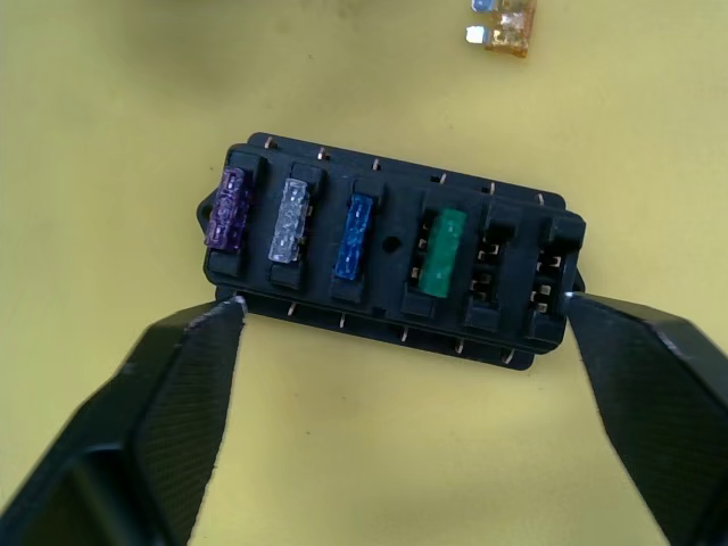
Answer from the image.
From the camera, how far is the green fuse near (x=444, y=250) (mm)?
roughly 111 mm

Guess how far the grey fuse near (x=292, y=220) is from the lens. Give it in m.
roughly 0.112 m

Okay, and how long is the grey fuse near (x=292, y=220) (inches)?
roughly 0.8 in

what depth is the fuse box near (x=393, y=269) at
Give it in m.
roughly 0.116 m

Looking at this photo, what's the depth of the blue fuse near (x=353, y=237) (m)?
roughly 0.112 m

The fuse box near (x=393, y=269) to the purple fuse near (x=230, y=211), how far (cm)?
roughly 4.4 cm

